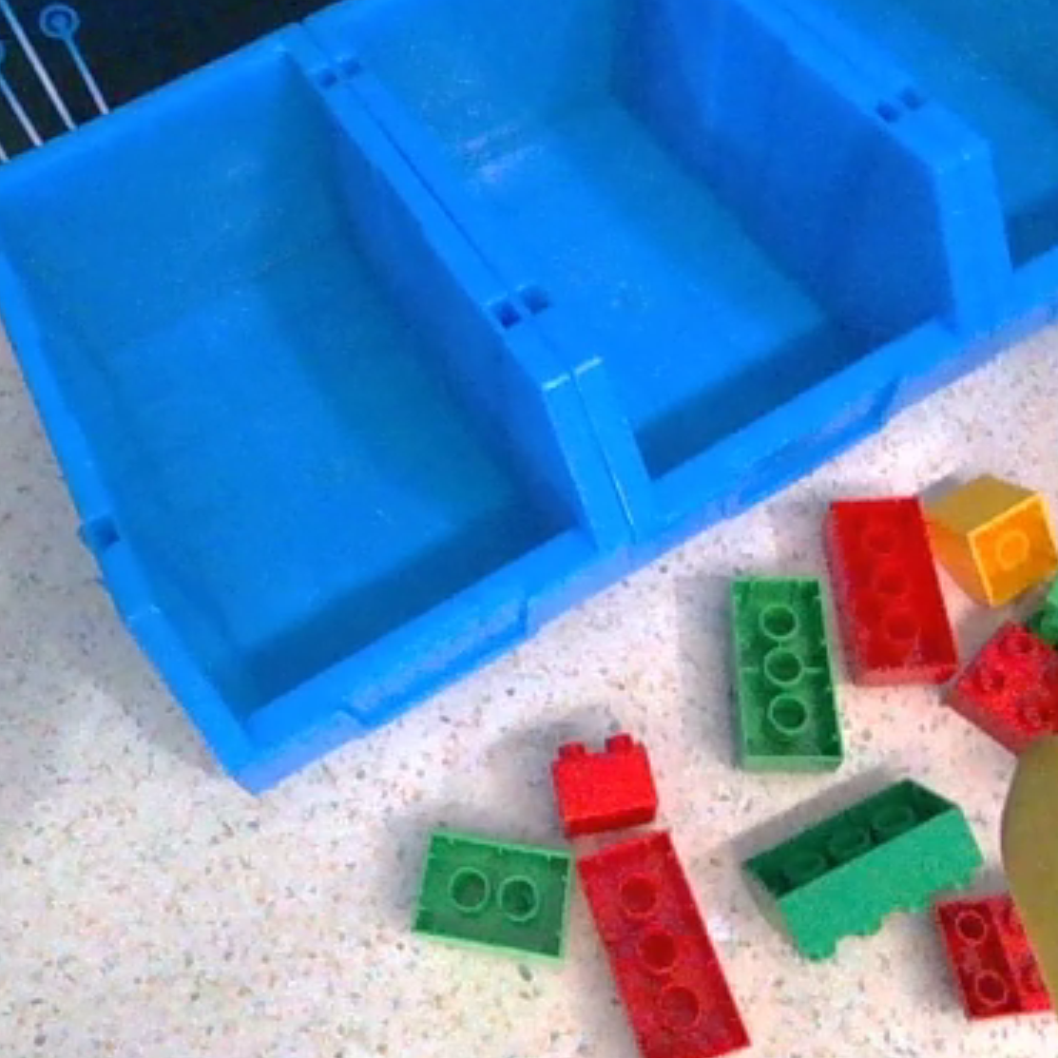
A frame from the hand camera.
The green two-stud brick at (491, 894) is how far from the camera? 0.351 m
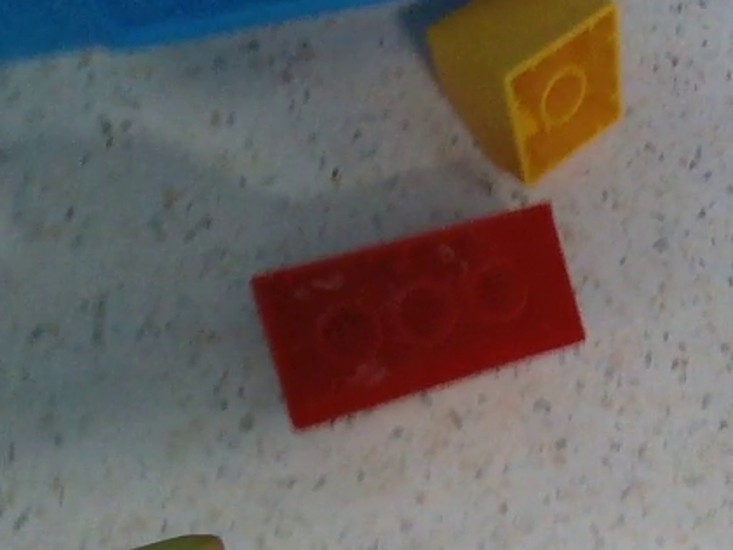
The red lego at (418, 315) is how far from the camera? 0.139 m
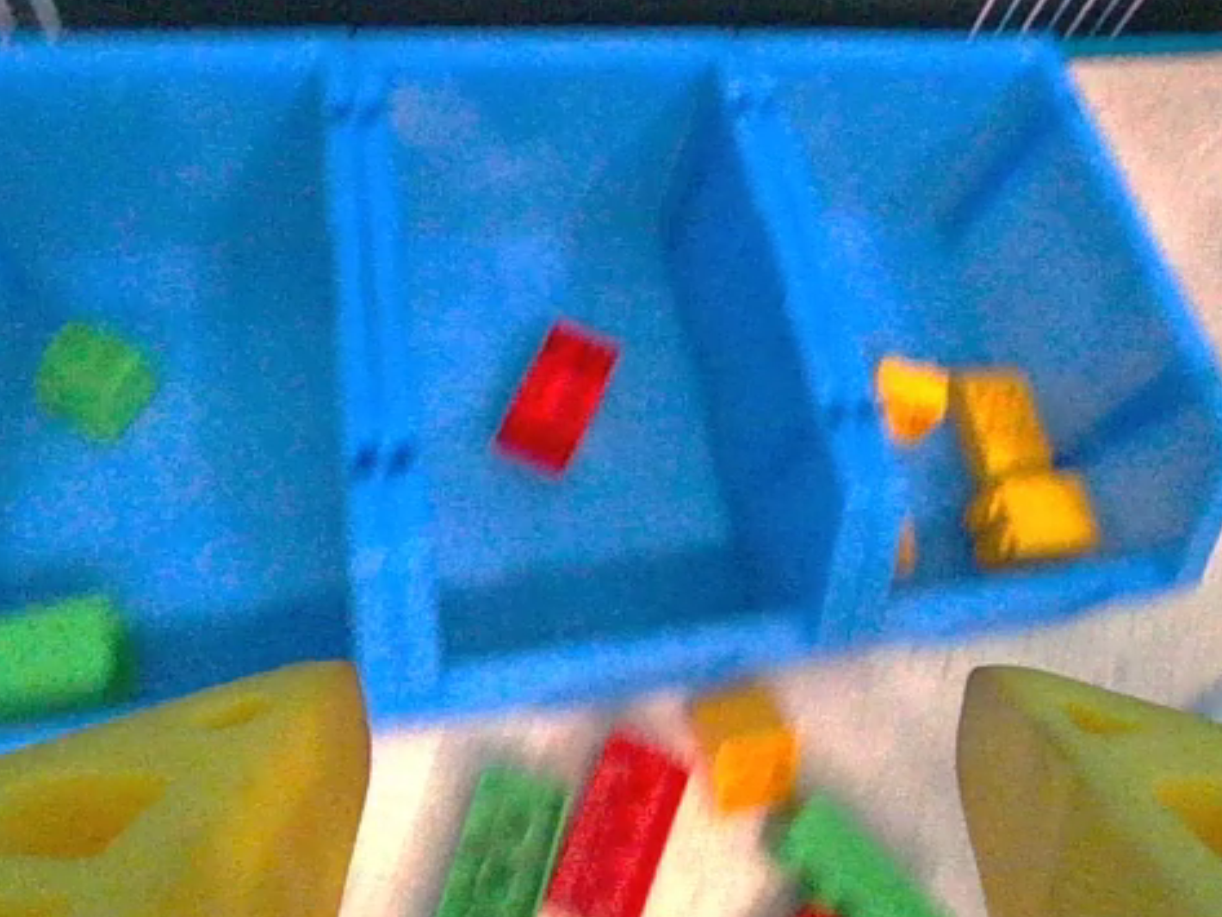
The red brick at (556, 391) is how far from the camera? 0.417 m
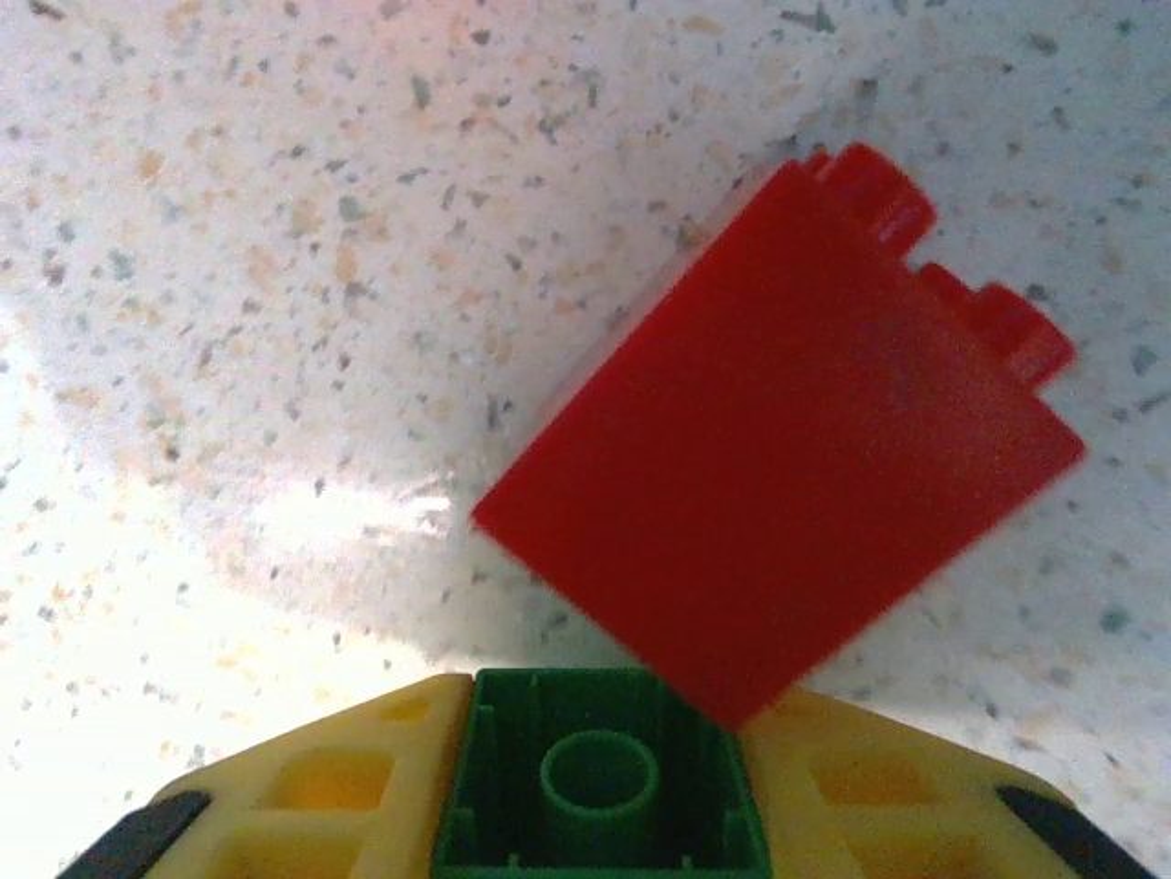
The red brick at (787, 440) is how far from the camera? 0.055 m
